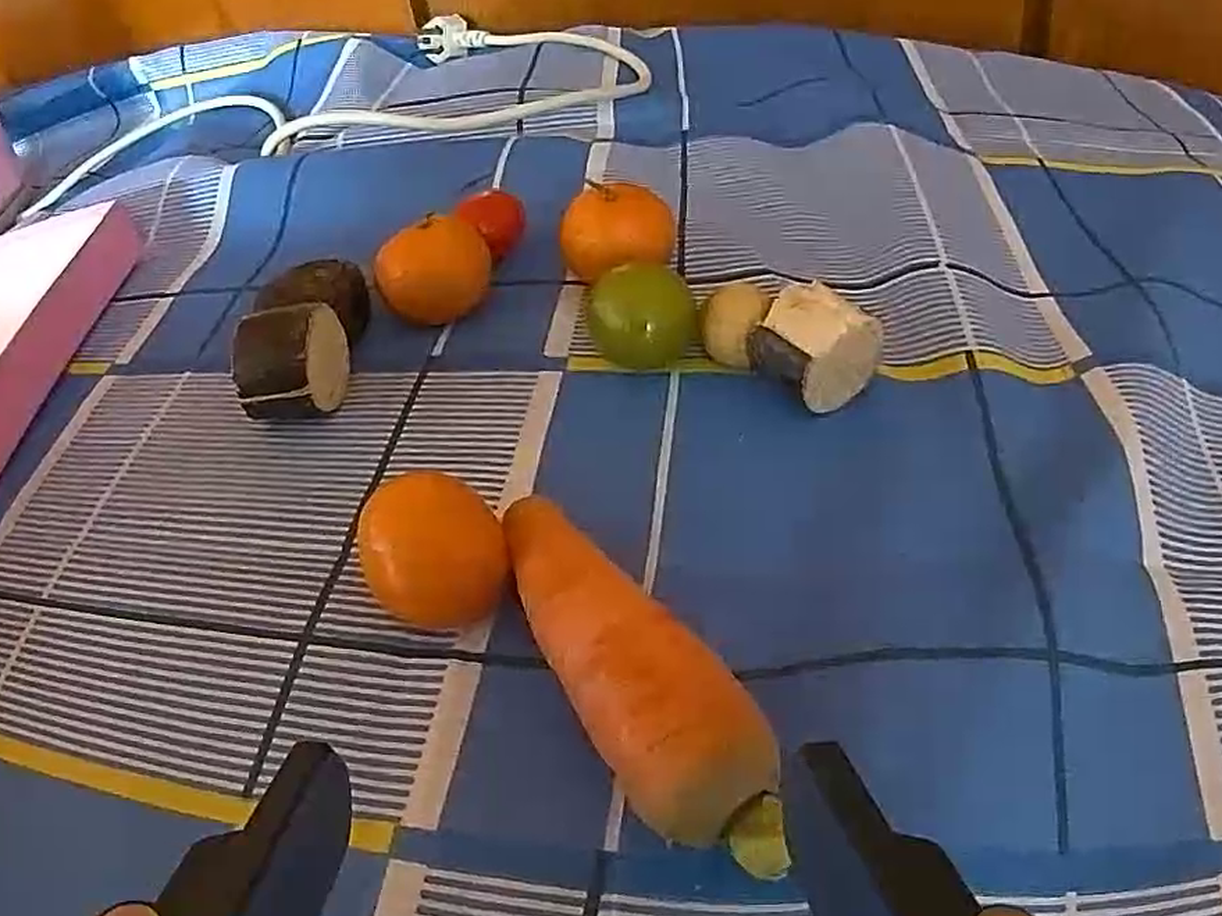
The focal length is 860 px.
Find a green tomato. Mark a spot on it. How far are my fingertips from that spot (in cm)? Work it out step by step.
Where the fingertips would meet: pixel (570, 759), depth ≈ 12.9 cm
Green tomato: pixel (640, 310), depth ≈ 23.9 cm
Forward = object depth − fingertip depth = 23.9 − 12.9 = 11.0 cm
Right of the fingertips ≈ 2.1 cm
Down from the fingertips ≈ -9.7 cm
Total distance = √(forward² + right² + down²) = √(11.0² + 2.1² + (-9.7)²) = 14.8 cm
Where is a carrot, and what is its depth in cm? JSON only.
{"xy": [670, 719], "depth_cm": 14.7}
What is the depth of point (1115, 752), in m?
0.149
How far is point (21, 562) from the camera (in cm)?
23.0
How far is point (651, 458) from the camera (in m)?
0.229
